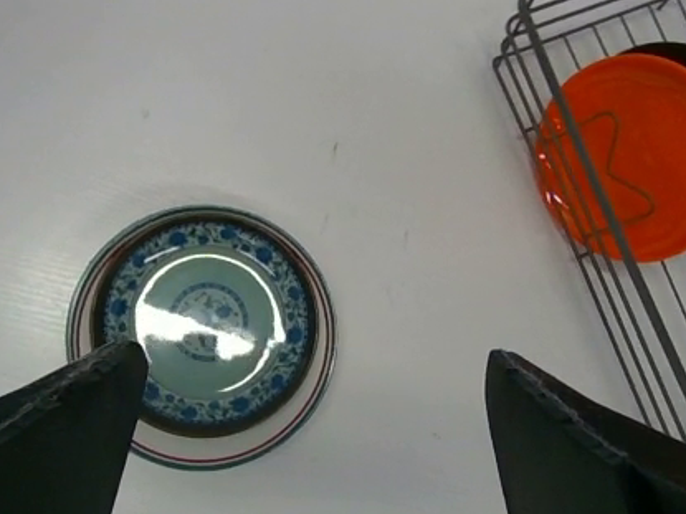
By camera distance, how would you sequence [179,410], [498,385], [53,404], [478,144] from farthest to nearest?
[478,144], [179,410], [498,385], [53,404]

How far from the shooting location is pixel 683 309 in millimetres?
549

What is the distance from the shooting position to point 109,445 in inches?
5.05

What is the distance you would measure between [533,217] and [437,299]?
10.8cm

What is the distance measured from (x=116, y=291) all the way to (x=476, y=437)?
287mm

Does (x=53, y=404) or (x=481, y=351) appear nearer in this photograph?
(x=53, y=404)

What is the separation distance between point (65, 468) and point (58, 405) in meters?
0.011

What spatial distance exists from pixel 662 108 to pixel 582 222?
10.4cm

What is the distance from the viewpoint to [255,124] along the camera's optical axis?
0.490 meters

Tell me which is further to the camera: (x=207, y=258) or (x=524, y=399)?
(x=207, y=258)

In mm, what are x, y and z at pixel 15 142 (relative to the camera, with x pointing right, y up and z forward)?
(-228, 79, 451)

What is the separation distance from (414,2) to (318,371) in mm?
304

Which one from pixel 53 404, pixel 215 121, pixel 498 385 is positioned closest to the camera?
pixel 53 404

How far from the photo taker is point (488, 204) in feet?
1.720

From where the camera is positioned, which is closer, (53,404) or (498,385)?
(53,404)

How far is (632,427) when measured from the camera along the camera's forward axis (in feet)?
0.312

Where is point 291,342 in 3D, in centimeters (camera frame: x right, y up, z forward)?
(-3.6, -6.1, 45.4)

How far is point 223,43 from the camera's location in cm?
49.3

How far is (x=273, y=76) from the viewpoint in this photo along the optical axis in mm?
498

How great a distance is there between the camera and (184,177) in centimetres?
47.3

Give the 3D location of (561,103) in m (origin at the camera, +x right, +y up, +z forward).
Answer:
(0.143, 0.101, 0.432)

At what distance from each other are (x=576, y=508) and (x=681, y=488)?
0.083 ft

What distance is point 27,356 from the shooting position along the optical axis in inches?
17.08
